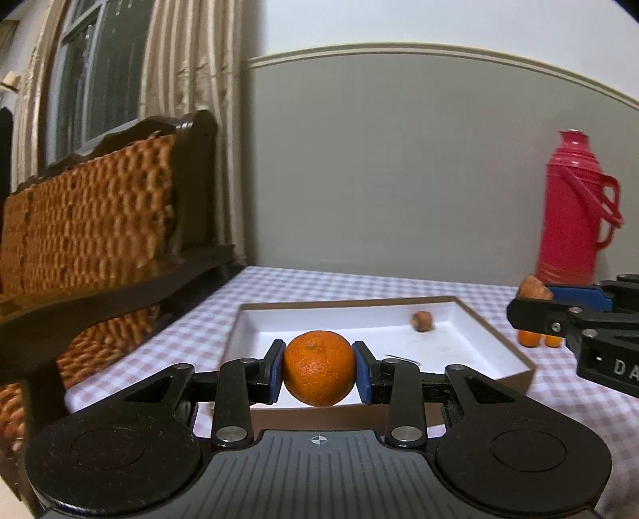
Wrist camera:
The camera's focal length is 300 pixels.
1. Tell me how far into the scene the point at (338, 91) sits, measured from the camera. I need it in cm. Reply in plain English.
The range from the camera to the point at (338, 91) is 60.4 cm.
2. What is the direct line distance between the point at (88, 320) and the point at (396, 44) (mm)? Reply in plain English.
Between the point at (88, 320) and the point at (396, 44), the distance is 804 mm.
